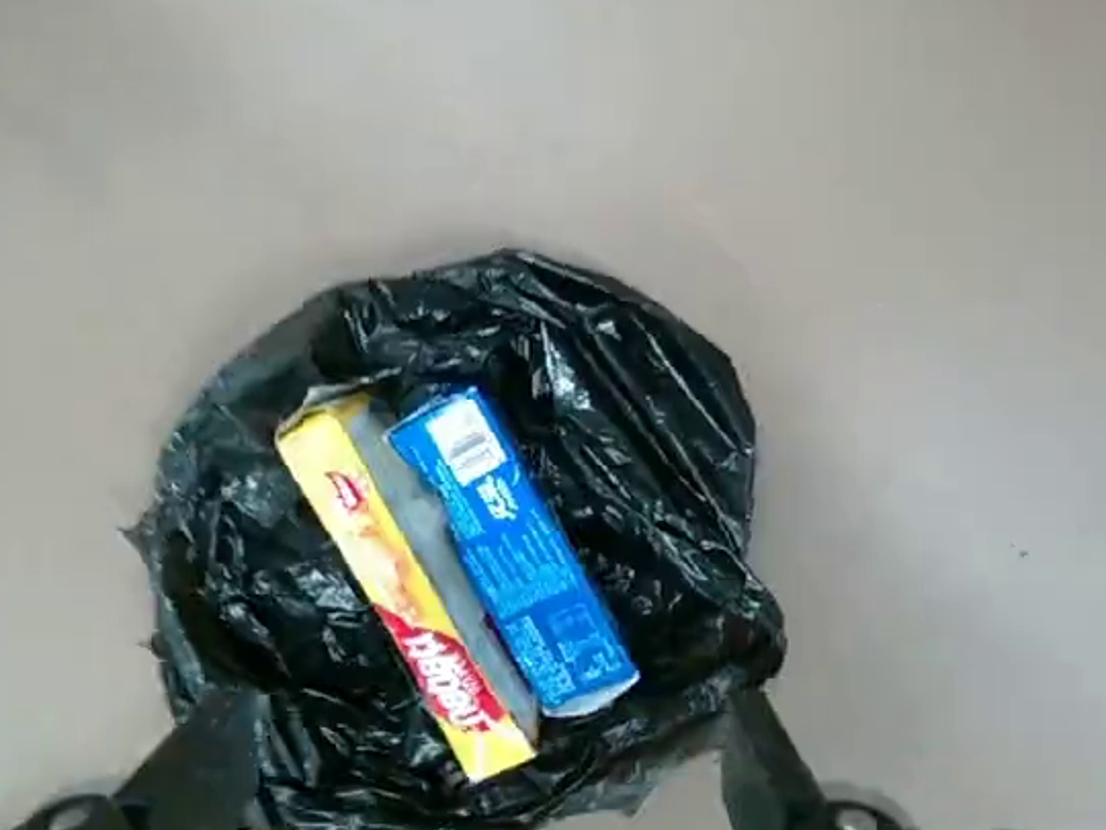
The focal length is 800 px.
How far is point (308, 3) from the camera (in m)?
0.397
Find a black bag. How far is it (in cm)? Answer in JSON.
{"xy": [625, 410], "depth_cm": 39.9}
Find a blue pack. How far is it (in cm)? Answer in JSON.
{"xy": [535, 587], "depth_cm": 40.7}
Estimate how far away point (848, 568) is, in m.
0.455
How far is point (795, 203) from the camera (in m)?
0.405
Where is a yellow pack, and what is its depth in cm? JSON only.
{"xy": [316, 441], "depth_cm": 36.2}
